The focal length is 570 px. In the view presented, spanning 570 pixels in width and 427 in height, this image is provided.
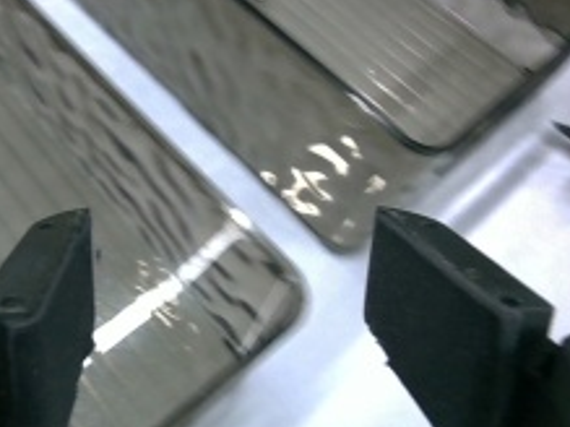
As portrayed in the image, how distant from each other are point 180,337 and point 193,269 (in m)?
0.03

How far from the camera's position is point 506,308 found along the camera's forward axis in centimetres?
7.4

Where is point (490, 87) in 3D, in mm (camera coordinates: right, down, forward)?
(97, -61, 293)

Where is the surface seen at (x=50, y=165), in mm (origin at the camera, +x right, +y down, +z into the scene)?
(-97, -20, 221)

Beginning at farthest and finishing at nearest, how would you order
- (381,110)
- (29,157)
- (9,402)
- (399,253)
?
(381,110)
(29,157)
(399,253)
(9,402)

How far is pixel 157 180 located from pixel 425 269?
0.330 ft

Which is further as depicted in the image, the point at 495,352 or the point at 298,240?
the point at 298,240

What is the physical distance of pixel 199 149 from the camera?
0.797 ft

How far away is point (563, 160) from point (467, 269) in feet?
0.73

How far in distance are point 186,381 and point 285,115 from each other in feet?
0.32

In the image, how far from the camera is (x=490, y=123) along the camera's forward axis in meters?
0.18

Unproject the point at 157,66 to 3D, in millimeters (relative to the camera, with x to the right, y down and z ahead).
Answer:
(-57, -66, 246)

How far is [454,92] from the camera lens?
0.938 feet

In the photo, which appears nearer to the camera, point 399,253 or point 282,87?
point 399,253

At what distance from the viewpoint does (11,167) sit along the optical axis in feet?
0.71

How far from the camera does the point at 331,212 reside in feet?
0.71

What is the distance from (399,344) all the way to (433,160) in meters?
0.08

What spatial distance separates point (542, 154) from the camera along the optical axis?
280mm

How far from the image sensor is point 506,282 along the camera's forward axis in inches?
3.18

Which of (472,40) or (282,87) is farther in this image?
(472,40)

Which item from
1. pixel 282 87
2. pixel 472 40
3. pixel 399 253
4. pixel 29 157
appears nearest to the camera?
pixel 399 253

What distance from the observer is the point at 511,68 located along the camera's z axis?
30.1 cm

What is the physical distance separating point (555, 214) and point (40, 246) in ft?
0.78
